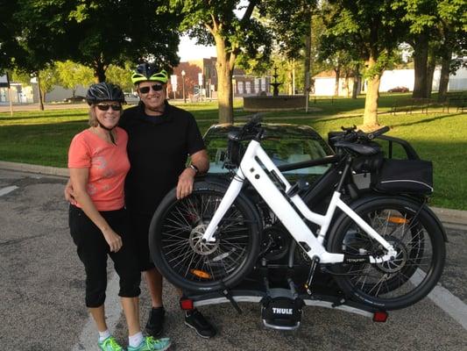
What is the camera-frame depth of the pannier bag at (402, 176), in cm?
255.5
